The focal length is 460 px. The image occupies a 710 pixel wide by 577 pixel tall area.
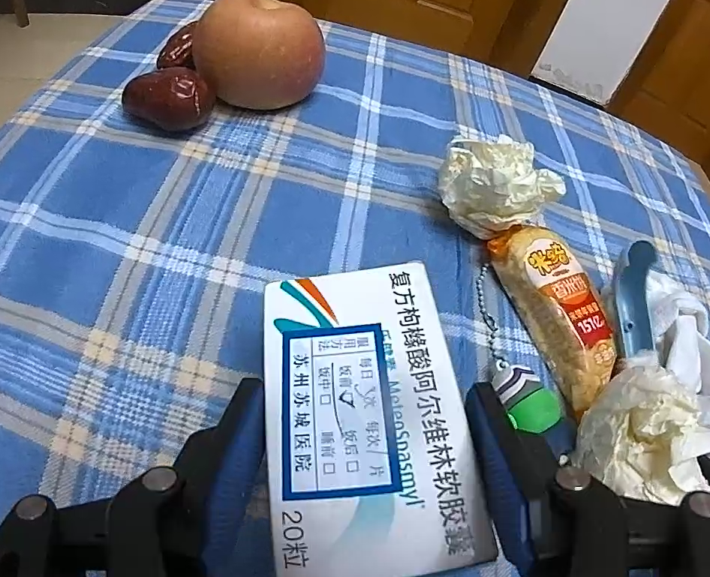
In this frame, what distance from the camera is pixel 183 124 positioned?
0.700 feet

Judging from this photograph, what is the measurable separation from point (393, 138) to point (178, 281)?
15.3 centimetres

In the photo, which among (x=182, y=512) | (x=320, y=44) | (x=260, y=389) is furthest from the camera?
(x=320, y=44)

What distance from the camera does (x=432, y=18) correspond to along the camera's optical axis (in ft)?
4.962

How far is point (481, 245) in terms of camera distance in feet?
0.738

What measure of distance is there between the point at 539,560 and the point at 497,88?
1.156 ft

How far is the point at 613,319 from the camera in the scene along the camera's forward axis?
187 mm

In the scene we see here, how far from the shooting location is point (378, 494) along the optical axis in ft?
0.311

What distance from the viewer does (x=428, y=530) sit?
8.8cm

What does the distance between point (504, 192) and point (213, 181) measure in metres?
0.134

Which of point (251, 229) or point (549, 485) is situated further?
point (251, 229)

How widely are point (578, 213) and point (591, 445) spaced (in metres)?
0.174

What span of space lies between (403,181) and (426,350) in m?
0.141

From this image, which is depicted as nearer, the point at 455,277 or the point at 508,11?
the point at 455,277

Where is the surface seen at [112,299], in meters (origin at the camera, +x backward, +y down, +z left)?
(-0.162, 0.005, 0.095)

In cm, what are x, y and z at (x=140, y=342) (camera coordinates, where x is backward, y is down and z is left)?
(-15.6, 2.0, 7.9)

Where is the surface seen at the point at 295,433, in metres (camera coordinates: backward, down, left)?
(-0.106, 0.034, 0.014)

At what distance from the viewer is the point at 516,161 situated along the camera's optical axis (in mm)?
206

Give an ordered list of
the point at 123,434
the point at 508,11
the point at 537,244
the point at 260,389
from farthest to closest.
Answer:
1. the point at 508,11
2. the point at 537,244
3. the point at 123,434
4. the point at 260,389

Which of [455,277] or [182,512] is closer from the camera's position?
[182,512]

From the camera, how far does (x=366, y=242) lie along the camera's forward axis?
209 millimetres

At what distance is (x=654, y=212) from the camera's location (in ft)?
0.967

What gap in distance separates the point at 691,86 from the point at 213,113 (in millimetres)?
2186
